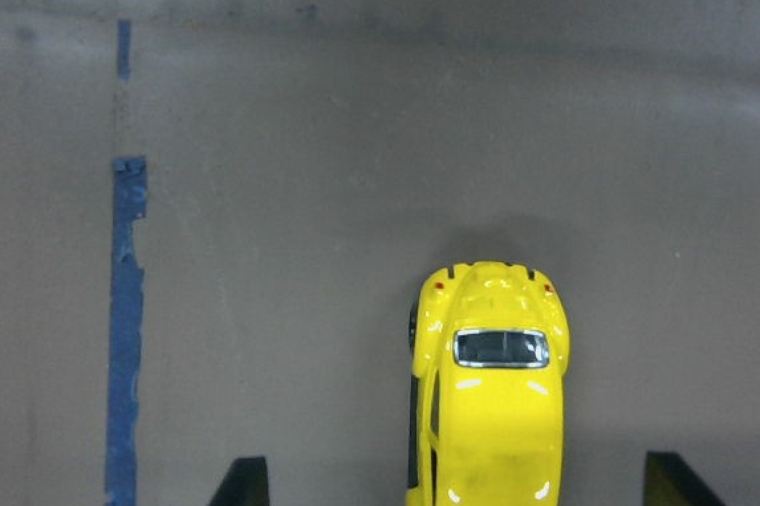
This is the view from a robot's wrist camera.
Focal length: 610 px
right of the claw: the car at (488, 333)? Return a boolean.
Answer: True
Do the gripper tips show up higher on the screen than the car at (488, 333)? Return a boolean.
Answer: False
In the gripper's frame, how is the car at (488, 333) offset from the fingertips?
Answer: Right by 11 mm, then up by 34 mm, then forward by 16 mm
